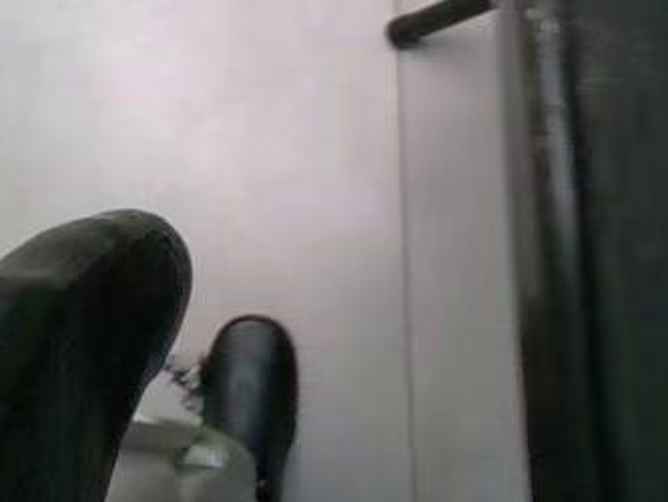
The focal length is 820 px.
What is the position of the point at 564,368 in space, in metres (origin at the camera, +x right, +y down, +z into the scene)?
(0.061, 0.030, 0.214)

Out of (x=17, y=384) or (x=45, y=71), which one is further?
(x=45, y=71)

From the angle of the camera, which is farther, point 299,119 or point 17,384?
point 299,119

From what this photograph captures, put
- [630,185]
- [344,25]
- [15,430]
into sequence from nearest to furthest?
[15,430] < [630,185] < [344,25]

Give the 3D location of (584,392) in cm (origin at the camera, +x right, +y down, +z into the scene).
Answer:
(6.5, 3.6, 21.0)

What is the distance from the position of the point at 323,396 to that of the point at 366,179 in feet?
0.562

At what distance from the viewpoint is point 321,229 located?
25.30 inches

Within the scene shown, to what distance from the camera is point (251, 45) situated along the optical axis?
633 millimetres

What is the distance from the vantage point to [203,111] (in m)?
0.639

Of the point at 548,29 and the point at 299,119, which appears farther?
the point at 299,119

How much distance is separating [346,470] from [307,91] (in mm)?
296

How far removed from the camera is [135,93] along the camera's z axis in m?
0.639

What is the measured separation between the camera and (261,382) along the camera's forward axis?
2.123 ft

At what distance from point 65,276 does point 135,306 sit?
1.4 cm

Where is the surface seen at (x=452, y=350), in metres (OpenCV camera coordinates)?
(0.094, 0.077, 0.649)

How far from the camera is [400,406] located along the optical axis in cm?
64.9

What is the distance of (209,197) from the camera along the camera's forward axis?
2.116 feet

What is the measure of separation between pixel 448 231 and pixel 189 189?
206mm

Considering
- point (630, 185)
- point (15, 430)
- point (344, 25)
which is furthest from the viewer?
point (344, 25)

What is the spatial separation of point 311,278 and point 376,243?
0.057 m

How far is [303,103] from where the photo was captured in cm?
63.5

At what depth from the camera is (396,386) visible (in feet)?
2.125

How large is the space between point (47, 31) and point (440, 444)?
1.462 ft
